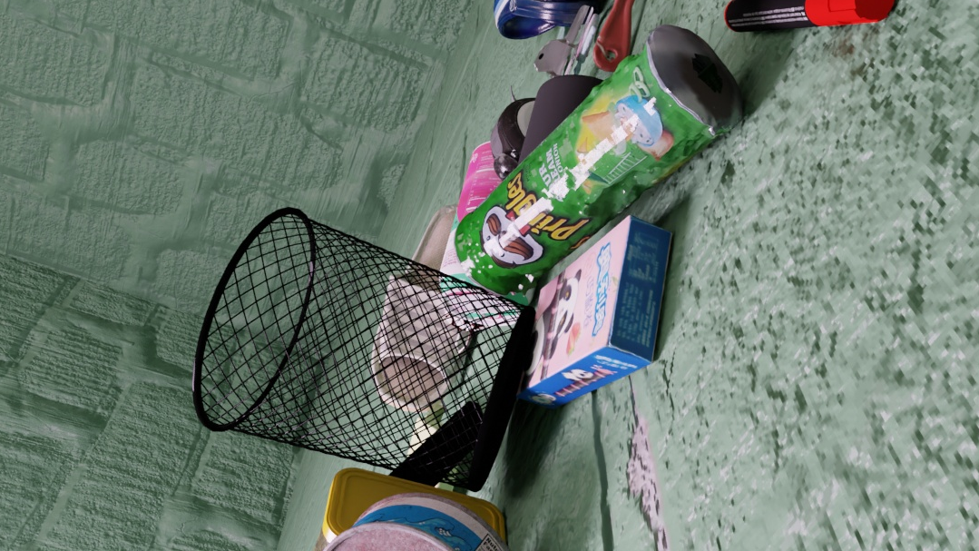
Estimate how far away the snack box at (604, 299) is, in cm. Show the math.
Opposite edges: (626, 217), (592, 391)
Physical size parallel to the image plane ≈ 11.7 cm
Apparent size = √((626 − 592)² + (391 − 217)²) = 177 px
Focal length ≈ 830 px
Depth = focal length × physical size / apparent size = 830 × 11.7 / 177 = 54.9 cm
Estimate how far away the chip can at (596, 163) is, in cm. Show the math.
Opposite edges: (477, 283), (716, 52)
Physical size parallel to the image plane ≈ 21.3 cm
Apparent size = √((716 − 477)² + (283 − 52)²) = 332 px
Depth = focal length × physical size / apparent size = 830 × 21.3 / 332 = 53.2 cm
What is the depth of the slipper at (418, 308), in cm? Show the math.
Opposite edges: (453, 206), (405, 410)
Physical size parallel to the image plane ≈ 24.3 cm
Apparent size = √((453 − 405)² + (410 − 206)²) = 210 px
Depth = focal length × physical size / apparent size = 830 × 24.3 / 210 = 96.0 cm
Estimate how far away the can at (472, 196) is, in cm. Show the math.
Opposite edges: (483, 142), (511, 326)
Physical size parallel to the image plane ≈ 17.5 cm
Apparent size = √((511 − 483)² + (326 − 142)²) = 186 px
Depth = focal length × physical size / apparent size = 830 × 17.5 / 186 = 78.1 cm
